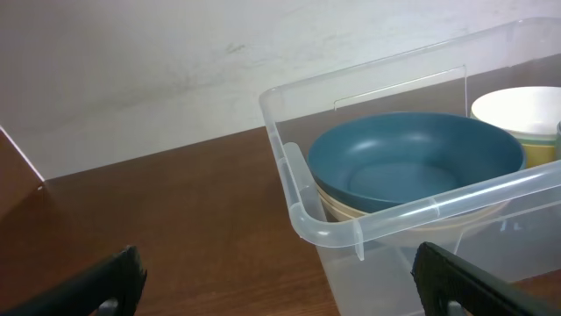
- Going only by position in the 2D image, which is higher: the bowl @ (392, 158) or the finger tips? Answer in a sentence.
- The bowl @ (392, 158) is higher in the 2D image.
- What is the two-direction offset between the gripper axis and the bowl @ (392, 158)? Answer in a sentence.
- Move the gripper 14.3 centimeters to the right and 8.9 centimeters down.
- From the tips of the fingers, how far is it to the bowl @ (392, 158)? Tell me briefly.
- Something like 31.0 centimeters.
